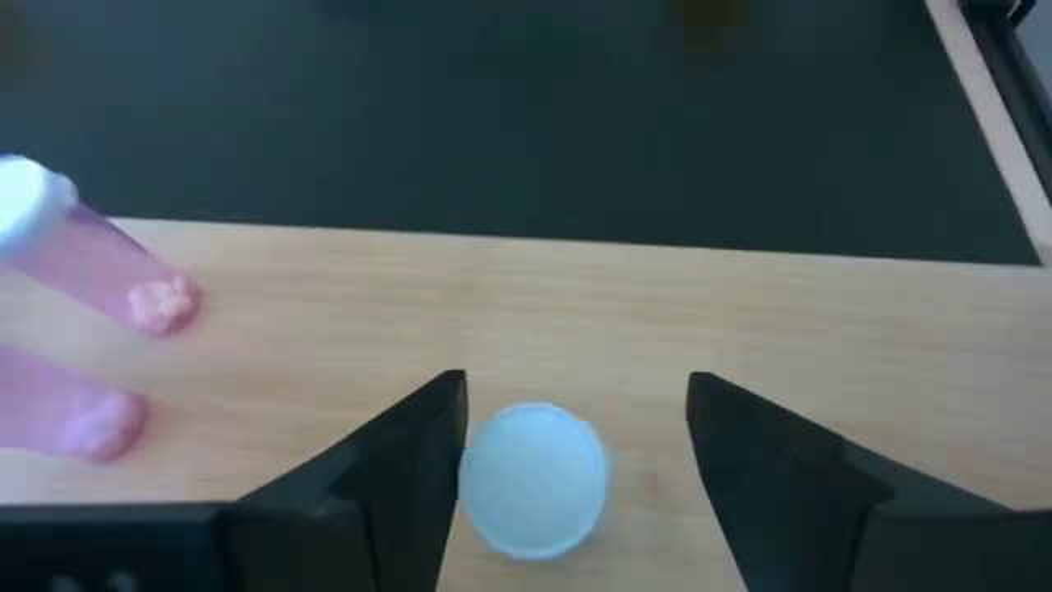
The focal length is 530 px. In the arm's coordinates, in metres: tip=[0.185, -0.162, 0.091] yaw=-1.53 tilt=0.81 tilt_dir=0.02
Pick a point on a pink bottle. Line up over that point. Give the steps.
Pink bottle: pixel (63, 245)
Going straight down, the gripper lands at: (554, 466)
Error right in the image ≈ -0.130 m
Error up in the image ≈ 0.040 m
Image right, in the arm's axes = (cos(yaw), sin(yaw)) = (cos(-1.53), sin(-1.53)) = (0.041, -0.999)
Image up, in the arm's axes = (-sin(yaw), cos(yaw)) = (0.999, 0.041)
Move = error right × image right + error up × image up = -0.130 × (0.041, -0.999) + 0.040 × (0.999, 0.041) = (0.035, 0.132) m
Target = tip + move = (0.185, -0.162) + (0.035, 0.132) = (0.220, -0.030) m
Length of the move = √(0.035² + 0.132²) = 0.137 m
Lined up before moving (within 0.02 m)? 0.137 ≥ 0.02, so no
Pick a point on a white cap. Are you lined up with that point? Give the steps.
White cap: pixel (38, 191)
Going straight down, the gripper lands at: (554, 466)
Error right in the image ≈ -0.130 m
Error up in the image ≈ 0.048 m
Image right, in the arm's axes = (cos(yaw), sin(yaw)) = (cos(-1.53), sin(-1.53)) = (0.041, -0.999)
Image up, in the arm's axes = (-sin(yaw), cos(yaw)) = (0.999, 0.041)
Move = error right × image right + error up × image up = -0.130 × (0.041, -0.999) + 0.048 × (0.999, 0.041) = (0.043, 0.132) m
Target = tip + move = (0.185, -0.162) + (0.043, 0.132) = (0.228, -0.030) m
Length of the move = √(0.043² + 0.132²) = 0.139 m
Lined up (within 0.02 m)? 0.139 ≥ 0.02, so no
